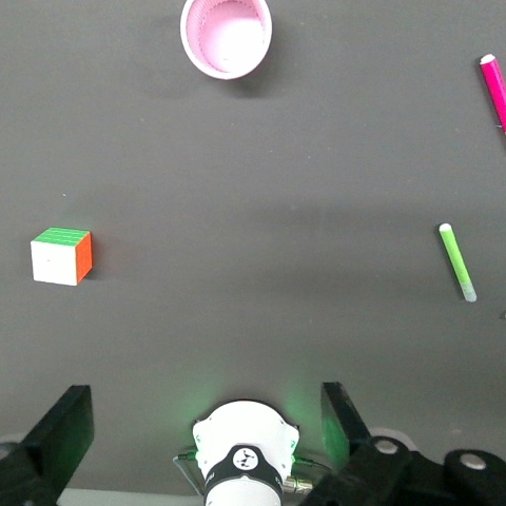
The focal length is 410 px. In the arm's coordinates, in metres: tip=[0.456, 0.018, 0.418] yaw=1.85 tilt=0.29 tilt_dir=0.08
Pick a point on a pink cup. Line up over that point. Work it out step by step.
Pink cup: at (226, 38)
Going straight down, the gripper lands at: (244, 188)
Offset right in the picture ≈ -0.018 m
Offset up in the picture ≈ 0.183 m
Picture right, in the arm's axes = (cos(yaw), sin(yaw)) = (cos(1.85), sin(1.85)) = (-0.276, 0.961)
Picture up, in the arm's axes = (-sin(yaw), cos(yaw)) = (-0.961, -0.276)
Move = offset right * picture right + offset up * picture up = -0.018 * (-0.276, 0.961) + 0.183 * (-0.961, -0.276) = (-0.171, -0.068) m
New position = tip + move = (0.456, 0.018) + (-0.171, -0.068) = (0.285, -0.050) m
Distance to move = sqrt((-0.171)^2 + (-0.068)^2) = 0.184 m
Already lined up (within 0.02 m)? 0.184 >= 0.02, so no
